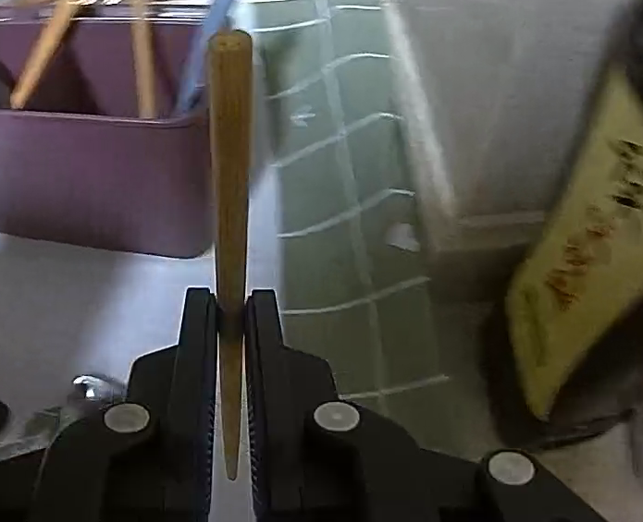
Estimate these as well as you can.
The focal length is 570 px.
Seen from the camera, point 580,382 lies at a depth of 7.8 inches.
Point 352,425 lies at roughly 3.1 inches from the camera.
Of point 109,355 and point 382,54, the more remote from the camera is point 382,54.
Point 117,12 sits 10.6 inches from the camera.
